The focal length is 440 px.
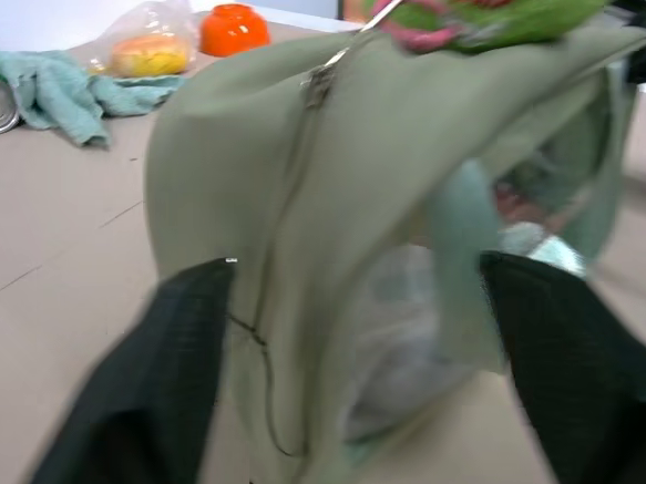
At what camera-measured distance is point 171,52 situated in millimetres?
515

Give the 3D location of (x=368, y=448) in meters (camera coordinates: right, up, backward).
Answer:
(0.018, -0.080, -0.168)

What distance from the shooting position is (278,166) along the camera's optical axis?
4.57 inches

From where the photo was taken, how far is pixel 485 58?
0.125 metres

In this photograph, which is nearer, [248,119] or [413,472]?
[248,119]

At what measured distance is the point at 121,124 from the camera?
43.6 centimetres

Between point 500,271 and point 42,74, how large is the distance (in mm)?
483

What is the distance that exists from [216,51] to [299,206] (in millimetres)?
572

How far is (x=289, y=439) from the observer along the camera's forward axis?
0.445ft

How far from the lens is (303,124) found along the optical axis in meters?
0.113

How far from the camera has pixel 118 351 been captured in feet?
0.221

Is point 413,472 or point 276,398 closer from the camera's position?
point 276,398

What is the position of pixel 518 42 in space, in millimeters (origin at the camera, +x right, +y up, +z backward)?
(59, 60, -131)

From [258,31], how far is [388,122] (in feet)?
1.939

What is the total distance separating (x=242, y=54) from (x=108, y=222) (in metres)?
0.219

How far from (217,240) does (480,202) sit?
0.244ft

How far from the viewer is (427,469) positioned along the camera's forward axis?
17.5cm

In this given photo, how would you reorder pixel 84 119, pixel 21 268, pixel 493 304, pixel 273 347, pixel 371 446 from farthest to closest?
pixel 84 119 > pixel 21 268 > pixel 371 446 > pixel 273 347 > pixel 493 304

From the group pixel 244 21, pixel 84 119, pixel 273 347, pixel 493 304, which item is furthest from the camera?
pixel 244 21

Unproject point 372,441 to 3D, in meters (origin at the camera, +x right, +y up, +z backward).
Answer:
(0.020, -0.078, -0.170)

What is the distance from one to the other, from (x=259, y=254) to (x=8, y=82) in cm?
43.0

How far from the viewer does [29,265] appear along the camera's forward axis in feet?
0.903

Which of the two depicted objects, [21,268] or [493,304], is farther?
[21,268]
